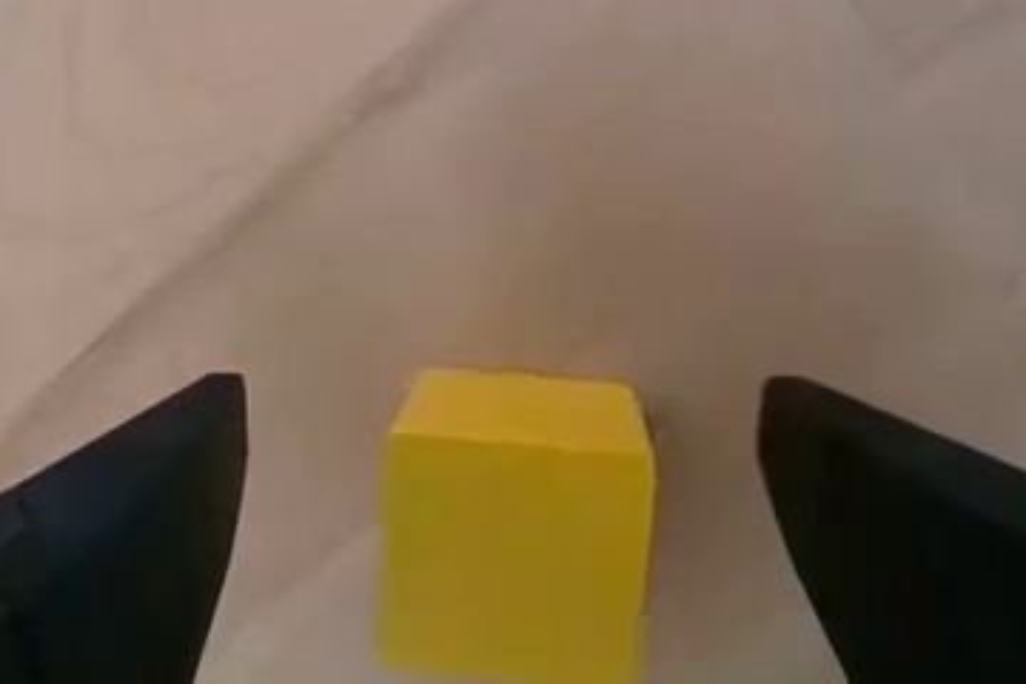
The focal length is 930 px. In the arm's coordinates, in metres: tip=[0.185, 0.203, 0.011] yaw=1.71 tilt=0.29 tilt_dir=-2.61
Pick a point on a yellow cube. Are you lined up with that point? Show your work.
Yellow cube: at (520, 474)
Spot straight below the gripper: (503, 432)
Error right in the image ≈ 0.002 m
Error up in the image ≈ -0.001 m
Image right, in the arm's axes = (cos(yaw), sin(yaw)) = (cos(1.71), sin(1.71)) = (-0.139, 0.990)
Image up, in the arm's axes = (-sin(yaw), cos(yaw)) = (-0.990, -0.139)
Move = error right * image right + error up * image up = 0.002 * (-0.139, 0.990) + (-0.001) * (-0.990, -0.139) = (0.001, 0.002) m
New position = tip + move = (0.185, 0.203) + (0.001, 0.002) = (0.186, 0.205) m
Distance to move = sqrt(0.001^2 + 0.002^2) = 0.002 m
Lined up (within 0.02 m)? 0.002 < 0.02, so yes
